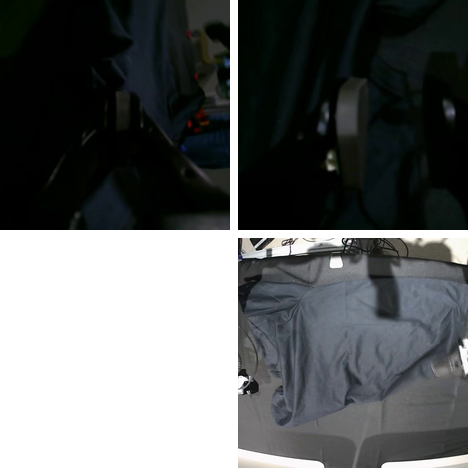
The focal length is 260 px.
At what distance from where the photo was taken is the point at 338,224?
25.1 centimetres

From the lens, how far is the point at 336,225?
252 millimetres

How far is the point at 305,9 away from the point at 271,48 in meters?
0.050

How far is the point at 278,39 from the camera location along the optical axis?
26.6cm

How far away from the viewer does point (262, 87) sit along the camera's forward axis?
27.2 centimetres

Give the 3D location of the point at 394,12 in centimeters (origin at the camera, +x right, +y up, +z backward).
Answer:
(3.9, 9.4, -23.2)

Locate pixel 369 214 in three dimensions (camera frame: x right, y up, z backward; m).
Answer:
(0.016, -0.090, -0.243)

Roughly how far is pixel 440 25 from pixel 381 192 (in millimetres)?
159

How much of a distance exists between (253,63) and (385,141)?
15.2cm

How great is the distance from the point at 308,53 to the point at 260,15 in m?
0.065

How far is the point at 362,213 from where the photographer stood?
0.803ft

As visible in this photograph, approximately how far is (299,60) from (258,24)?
5.8 centimetres

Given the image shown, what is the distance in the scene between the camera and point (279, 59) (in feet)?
0.873

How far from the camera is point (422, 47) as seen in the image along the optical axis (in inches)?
8.86

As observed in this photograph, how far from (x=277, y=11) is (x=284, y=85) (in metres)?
0.074

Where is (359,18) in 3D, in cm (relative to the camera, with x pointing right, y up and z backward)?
(0.7, 9.0, -23.9)

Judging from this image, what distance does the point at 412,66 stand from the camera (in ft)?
0.749

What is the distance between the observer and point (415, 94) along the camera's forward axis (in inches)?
8.98
